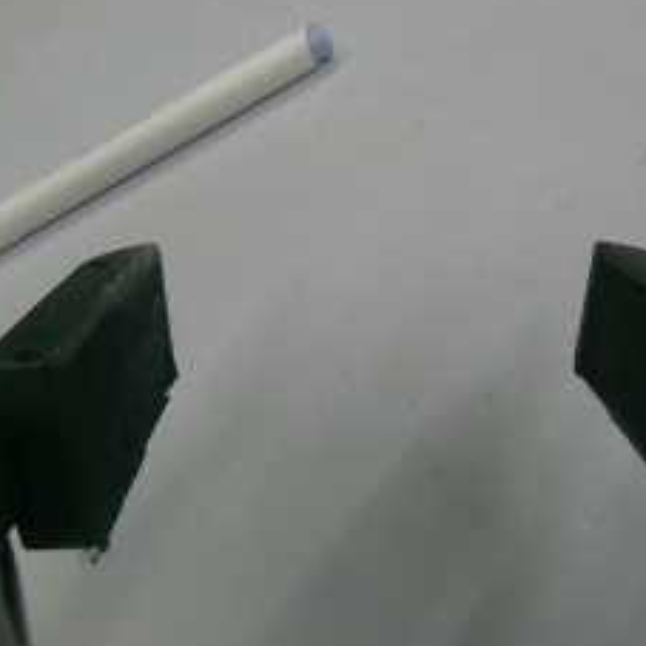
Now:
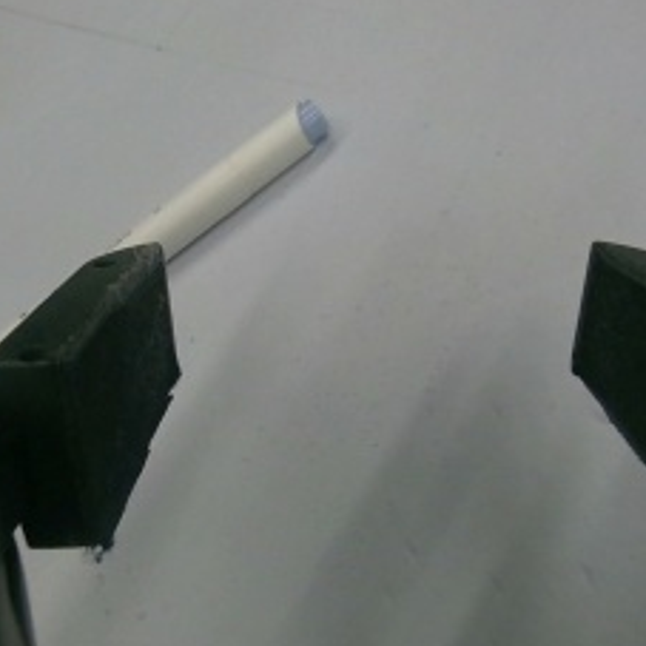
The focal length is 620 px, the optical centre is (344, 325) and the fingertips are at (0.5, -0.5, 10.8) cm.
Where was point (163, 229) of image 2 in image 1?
[177, 115]
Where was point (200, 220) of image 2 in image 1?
[211, 113]
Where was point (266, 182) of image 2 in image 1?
[273, 91]
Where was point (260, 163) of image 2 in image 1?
[269, 72]
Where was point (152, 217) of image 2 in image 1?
[169, 105]
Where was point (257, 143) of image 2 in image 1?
[271, 52]
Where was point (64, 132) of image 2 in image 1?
[104, 44]
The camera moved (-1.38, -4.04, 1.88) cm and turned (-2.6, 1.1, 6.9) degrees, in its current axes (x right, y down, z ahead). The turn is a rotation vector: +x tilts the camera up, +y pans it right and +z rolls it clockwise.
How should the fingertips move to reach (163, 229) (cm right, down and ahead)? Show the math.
In image 1: (177, 115)
Lens distortion: small
Corrected for the turn = (177, 115) rotated by (2.6, -1.1, -6.9) degrees = (135, 105)
Parallax in y = 105 - 229 = -124 px
Pixels from centre = 105 - 325 = -220 px
Depth = (focal length × move down - pixels from centre × move ahead) / parallax = (620 × (-4.04) - (-220) × 1.88) / (-124) = (-2504.8 - (-413.6)) / (-124) = -2091.2 / (-124) = 16.9 cm
Right of the camera = (x - centre x) × depth / focal length = (163 - 344) × 16.9 / 620 = -4.9 cm
Down from the camera = (y - centre y) × depth / focal length = (229 - 325) × 16.9 / 620 = -2.6 cm
From the fingertips = (right, down, depth) - fingertips = (-4.9, -2.6, 16.9) - (0.5, -0.5, 10.8) = (-5.4, -2.1, 6.1) cm
Between the fingers? no
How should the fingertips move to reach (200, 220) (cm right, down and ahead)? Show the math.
In image 1: (211, 113)
Lens distortion: small
Corrected for the turn = (211, 113) rotated by (2.6, -1.1, -6.9) degrees = (169, 99)
Parallax in y = 99 - 220 = -121 px
Pixels from centre = 99 - 325 = -226 px
Depth = (focal length × move down - pixels from centre × move ahead) / parallax = (620 × (-4.04) - (-226) × 1.88) / (-121) = (-2504.8 - (-424.88)) / (-121) = -2079.92 / (-121) = 17.2 cm
Right of the camera = (x - centre x) × depth / focal length = (200 - 344) × 17.2 / 620 = -4.0 cm
Down from the camera = (y - centre y) × depth / focal length = (220 - 325) × 17.2 / 620 = -2.9 cm
From the fingertips = (right, down, depth) - fingertips = (-4.0, -2.9, 17.2) - (0.5, -0.5, 10.8) = (-4.5, -2.4, 6.4) cm
Between the fingers? no
